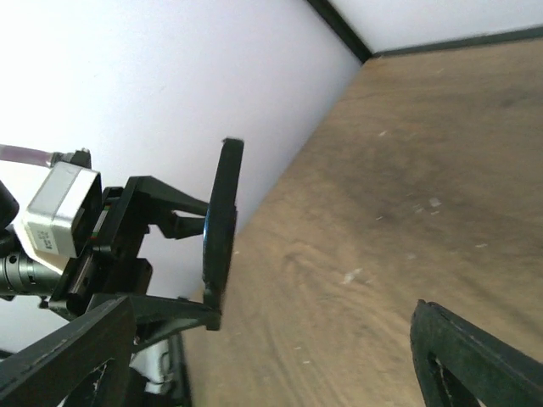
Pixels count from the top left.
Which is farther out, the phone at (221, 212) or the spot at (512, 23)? The spot at (512, 23) sits farther back.
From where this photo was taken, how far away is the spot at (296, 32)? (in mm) Roughly 709 mm.
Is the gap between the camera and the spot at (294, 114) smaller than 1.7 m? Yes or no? yes
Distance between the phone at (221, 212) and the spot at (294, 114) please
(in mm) Straight line: 633 mm.
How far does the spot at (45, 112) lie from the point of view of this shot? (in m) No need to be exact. The depth is 0.60 m.
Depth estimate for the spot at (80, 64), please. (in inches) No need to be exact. Roughly 24 in.
